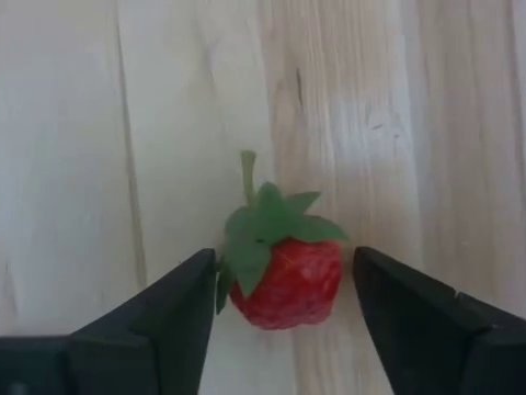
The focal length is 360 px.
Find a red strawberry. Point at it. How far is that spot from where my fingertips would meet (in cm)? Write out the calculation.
Where the fingertips would meet: at (287, 260), depth ~ 10.9 cm
Red strawberry: at (290, 300), depth ~ 9.3 cm
Ahead = object depth - fingertip depth = 9.3 - 10.9 = -1.6 cm
Right of the fingertips ~ -0.1 cm
Down from the fingertips ~ 0.8 cm
Straight-line distance = sqrt(ahead**2 + right**2 + down**2) = sqrt((-1.6)**2 + (-0.1)**2 + 0.8**2) = 1.8 cm
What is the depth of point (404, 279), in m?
0.081
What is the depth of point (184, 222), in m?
0.113
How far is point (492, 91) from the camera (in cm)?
11.0
